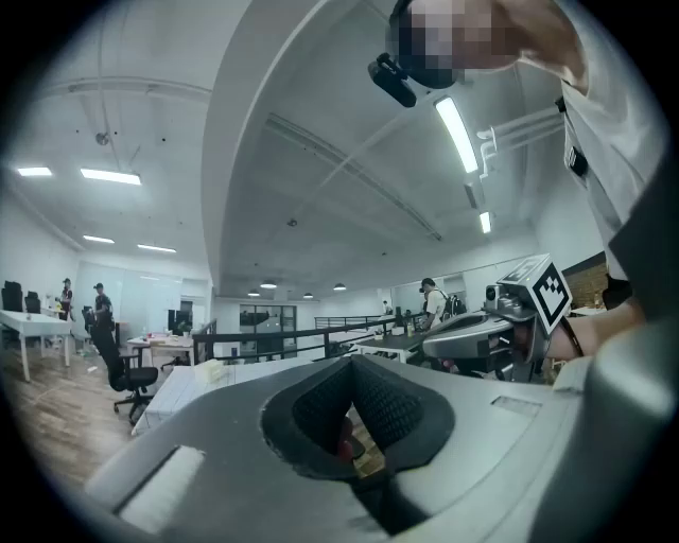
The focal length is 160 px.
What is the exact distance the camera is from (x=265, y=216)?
11.574ft

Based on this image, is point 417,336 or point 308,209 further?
point 308,209

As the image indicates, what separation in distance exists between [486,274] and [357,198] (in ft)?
14.85

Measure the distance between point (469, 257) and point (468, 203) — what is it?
200.7 centimetres

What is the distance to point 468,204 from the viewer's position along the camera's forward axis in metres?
3.21

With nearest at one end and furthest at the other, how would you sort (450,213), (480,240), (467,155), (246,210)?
(467,155) < (246,210) < (450,213) < (480,240)

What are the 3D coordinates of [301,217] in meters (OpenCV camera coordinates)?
(-0.997, -1.330, 3.717)

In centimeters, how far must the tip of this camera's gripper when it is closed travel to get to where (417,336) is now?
275.0

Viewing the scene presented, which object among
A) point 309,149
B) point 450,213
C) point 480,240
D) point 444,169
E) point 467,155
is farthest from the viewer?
point 480,240

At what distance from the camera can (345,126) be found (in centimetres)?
170.3

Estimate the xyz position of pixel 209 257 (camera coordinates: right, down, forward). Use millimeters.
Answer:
(-2266, -262, 2263)

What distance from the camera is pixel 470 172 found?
1738mm

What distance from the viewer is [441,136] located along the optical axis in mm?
1725

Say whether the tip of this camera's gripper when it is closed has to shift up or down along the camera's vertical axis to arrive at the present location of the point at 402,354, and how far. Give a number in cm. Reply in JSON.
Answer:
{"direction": "down", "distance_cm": 101.8}

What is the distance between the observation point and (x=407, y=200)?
3.27m

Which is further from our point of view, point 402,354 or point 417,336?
point 417,336

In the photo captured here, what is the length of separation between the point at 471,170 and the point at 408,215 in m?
2.10

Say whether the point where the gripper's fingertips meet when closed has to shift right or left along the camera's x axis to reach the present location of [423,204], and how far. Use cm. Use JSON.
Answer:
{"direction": "right", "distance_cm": 188.9}

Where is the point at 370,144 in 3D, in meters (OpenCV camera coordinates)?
(0.416, -1.912, 2.005)

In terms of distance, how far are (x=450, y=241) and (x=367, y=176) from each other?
13.436ft

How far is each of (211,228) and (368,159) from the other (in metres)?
2.46

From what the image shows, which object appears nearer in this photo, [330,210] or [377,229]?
[330,210]

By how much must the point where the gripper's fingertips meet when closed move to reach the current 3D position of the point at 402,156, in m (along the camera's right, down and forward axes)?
(0.962, -1.947, 2.077)

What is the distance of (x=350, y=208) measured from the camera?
3.55 meters

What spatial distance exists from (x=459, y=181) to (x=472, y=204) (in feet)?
1.97

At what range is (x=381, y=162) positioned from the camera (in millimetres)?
2330

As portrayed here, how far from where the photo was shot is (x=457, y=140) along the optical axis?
1307 mm
